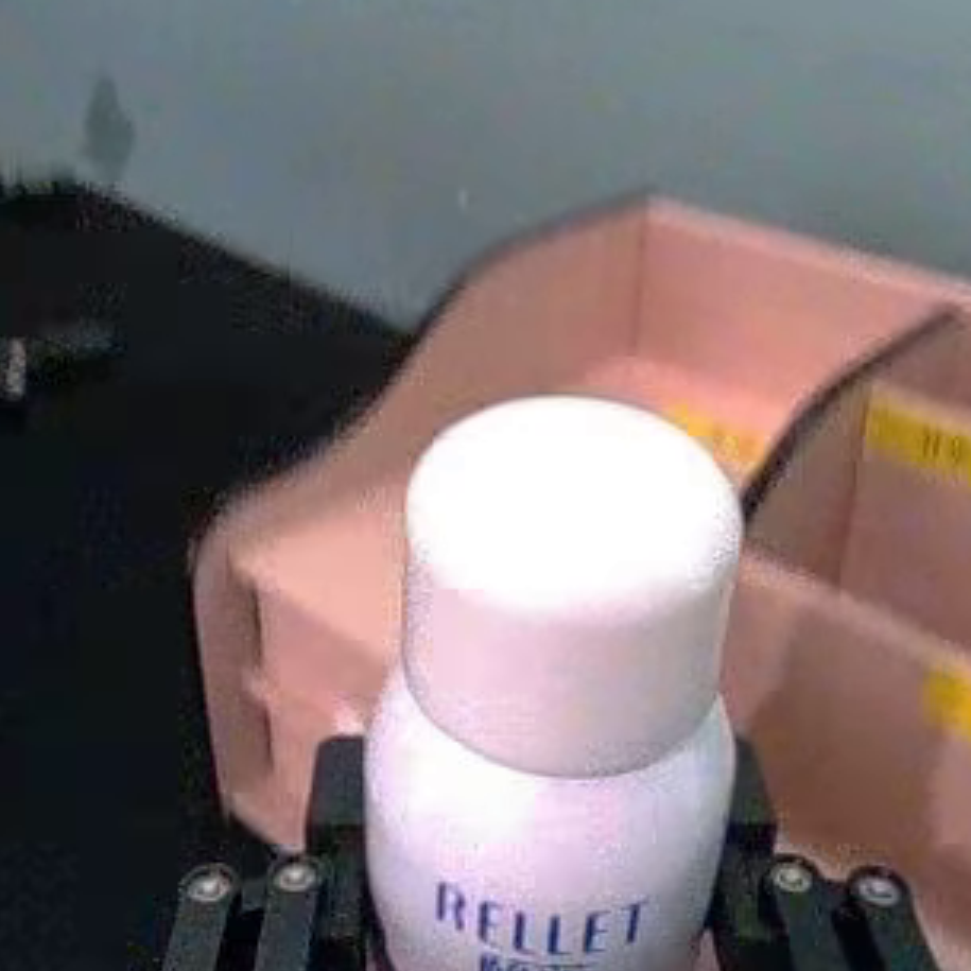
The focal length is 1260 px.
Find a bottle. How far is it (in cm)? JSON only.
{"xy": [552, 733], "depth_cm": 11.8}
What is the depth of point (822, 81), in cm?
44.3
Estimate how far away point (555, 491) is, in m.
0.118
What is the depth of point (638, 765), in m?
0.122
